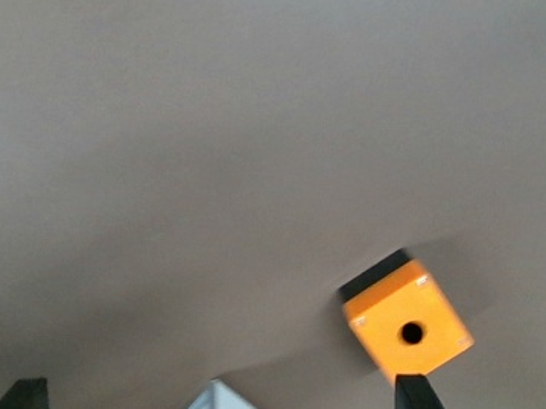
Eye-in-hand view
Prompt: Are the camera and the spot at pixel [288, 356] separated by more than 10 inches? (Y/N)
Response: Y

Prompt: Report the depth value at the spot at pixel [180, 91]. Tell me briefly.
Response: Approximately 18.9 inches.

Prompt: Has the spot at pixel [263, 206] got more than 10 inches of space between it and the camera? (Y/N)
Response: Y

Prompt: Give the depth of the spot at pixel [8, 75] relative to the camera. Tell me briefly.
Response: Close to 18.4 inches.

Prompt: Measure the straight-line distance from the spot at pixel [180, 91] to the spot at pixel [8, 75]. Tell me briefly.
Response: About 5.5 inches, straight-line.

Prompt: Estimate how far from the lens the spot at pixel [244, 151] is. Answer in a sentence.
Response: Its depth is about 19.6 inches.

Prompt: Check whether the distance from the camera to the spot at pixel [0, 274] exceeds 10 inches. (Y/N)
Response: Y

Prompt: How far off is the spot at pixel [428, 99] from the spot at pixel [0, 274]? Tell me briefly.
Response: Around 15.7 inches, point to point.

